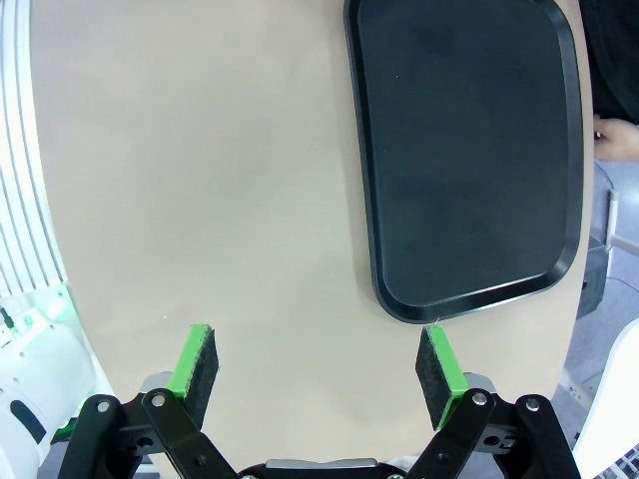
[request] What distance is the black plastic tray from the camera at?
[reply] approximately 30.3 cm
